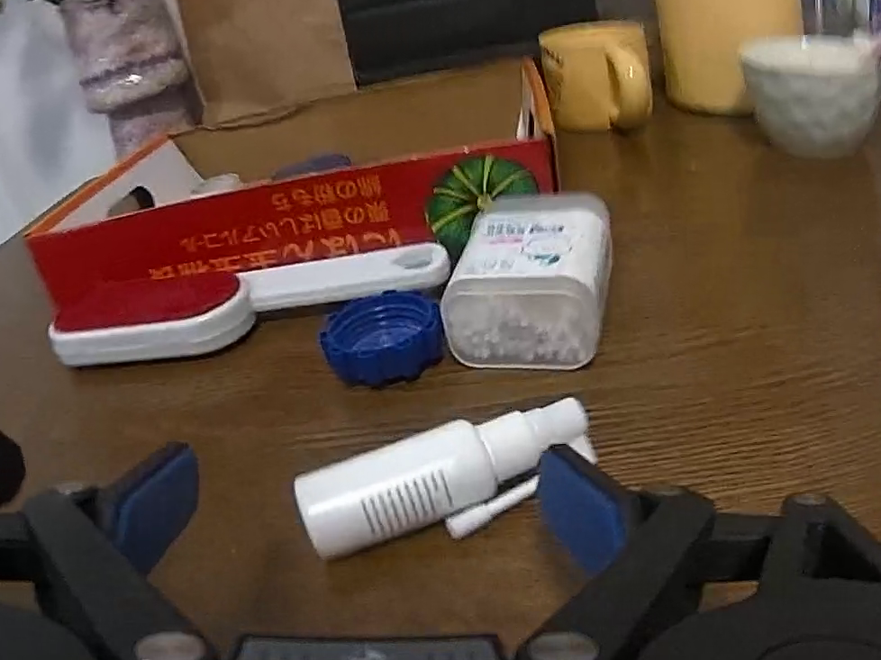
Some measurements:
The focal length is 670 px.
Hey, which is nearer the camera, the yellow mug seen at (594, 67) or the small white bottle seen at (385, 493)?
I'd say the small white bottle.
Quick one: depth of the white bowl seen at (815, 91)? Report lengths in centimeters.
35.1cm.
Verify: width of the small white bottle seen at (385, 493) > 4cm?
No.
